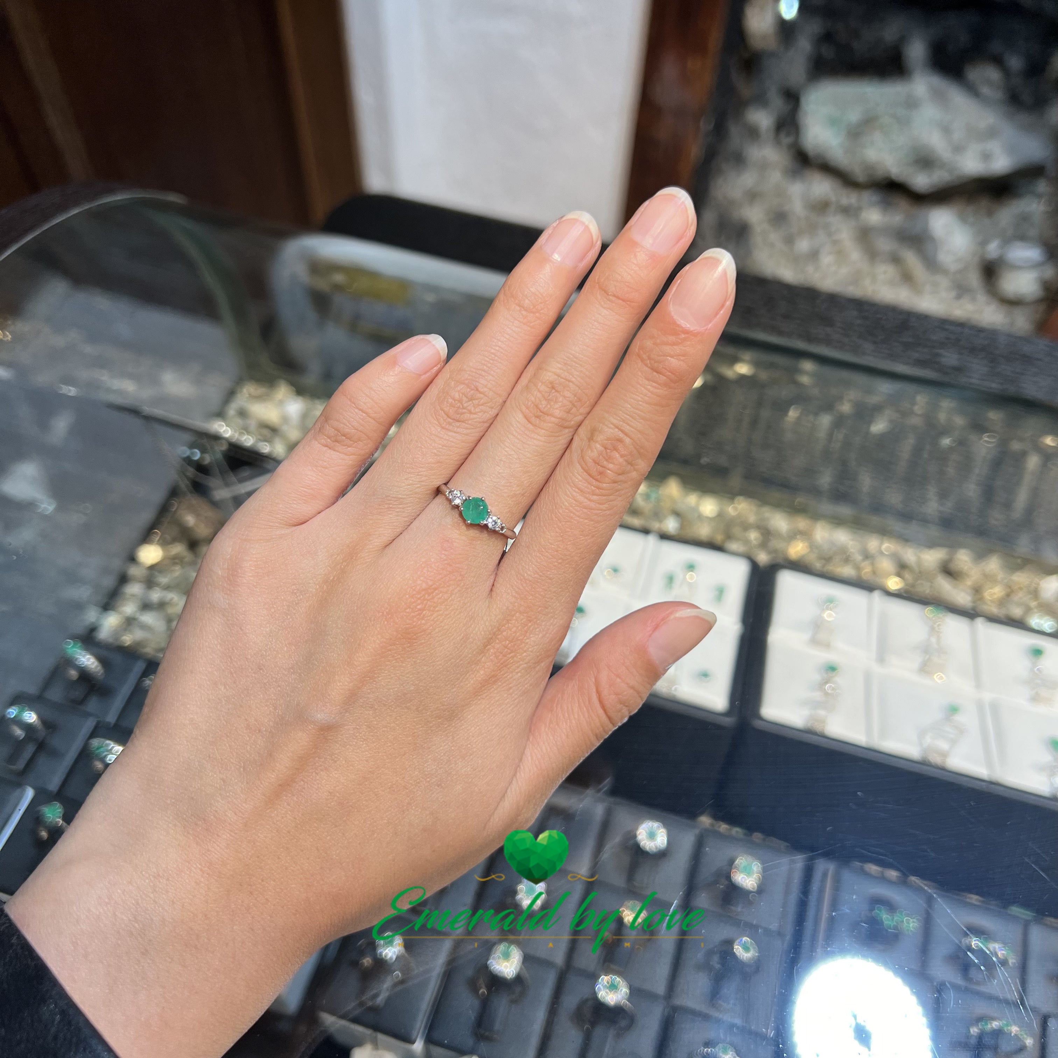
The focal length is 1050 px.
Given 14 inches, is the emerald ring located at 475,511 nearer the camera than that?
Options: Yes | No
Yes
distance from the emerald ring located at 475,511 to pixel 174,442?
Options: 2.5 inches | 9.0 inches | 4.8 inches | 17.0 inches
4.8 inches
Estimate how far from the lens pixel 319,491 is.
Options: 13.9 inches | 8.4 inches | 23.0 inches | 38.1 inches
8.4 inches
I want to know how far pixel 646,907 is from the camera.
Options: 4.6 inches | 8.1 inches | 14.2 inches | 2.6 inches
8.1 inches
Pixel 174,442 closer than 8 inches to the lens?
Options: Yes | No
No
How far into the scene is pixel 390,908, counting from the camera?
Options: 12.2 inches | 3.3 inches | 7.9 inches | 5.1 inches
7.9 inches
